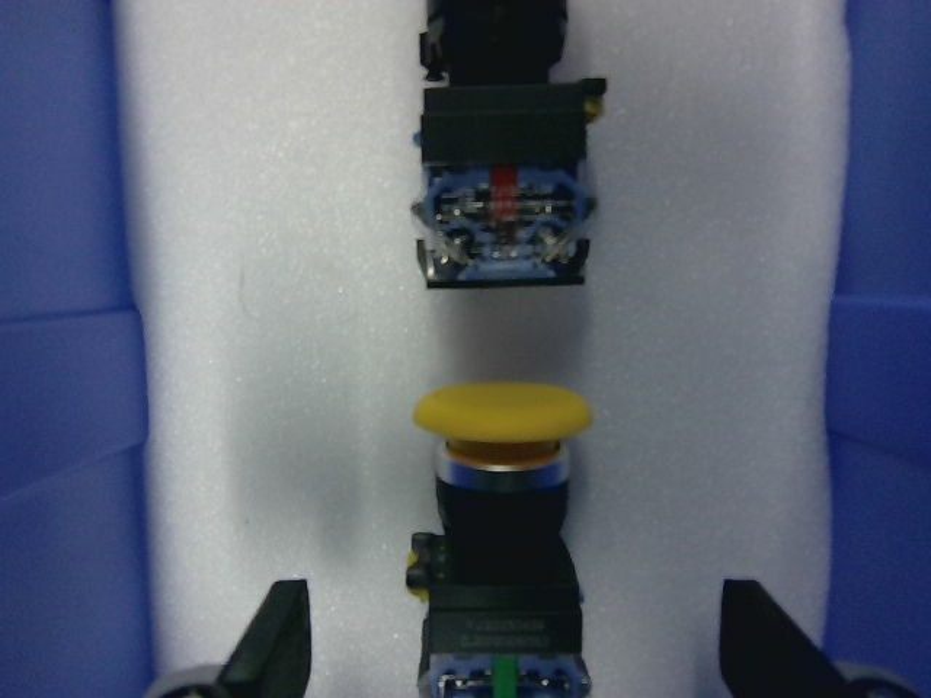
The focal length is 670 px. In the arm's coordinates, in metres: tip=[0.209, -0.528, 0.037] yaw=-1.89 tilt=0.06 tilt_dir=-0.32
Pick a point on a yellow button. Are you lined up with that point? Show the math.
Yellow button: pixel (492, 413)
Going straight down, the gripper lands at: (521, 593)
Offset right in the picture ≈ -0.006 m
Offset up in the picture ≈ 0.044 m
Picture right, in the arm's axes = (cos(yaw), sin(yaw)) = (cos(-1.89), sin(-1.89)) = (-0.314, -0.949)
Picture up, in the arm's axes = (-sin(yaw), cos(yaw)) = (0.949, -0.314)
Move = offset right × picture right + offset up × picture up = -0.006 × (-0.314, -0.949) + 0.044 × (0.949, -0.314) = (0.044, -0.008) m
Goal = tip + move = (0.209, -0.528) + (0.044, -0.008) = (0.253, -0.536) m
Length of the move = √(0.044² + (-0.008)²) = 0.045 m
Lined up (within 0.02 m)? 0.045 ≥ 0.02, so no
